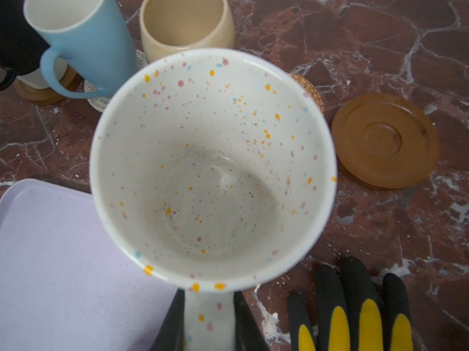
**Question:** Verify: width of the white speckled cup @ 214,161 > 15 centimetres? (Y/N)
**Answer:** N

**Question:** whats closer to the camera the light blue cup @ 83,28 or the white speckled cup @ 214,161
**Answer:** white speckled cup

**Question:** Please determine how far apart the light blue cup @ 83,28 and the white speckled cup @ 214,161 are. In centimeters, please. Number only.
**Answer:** 17.3

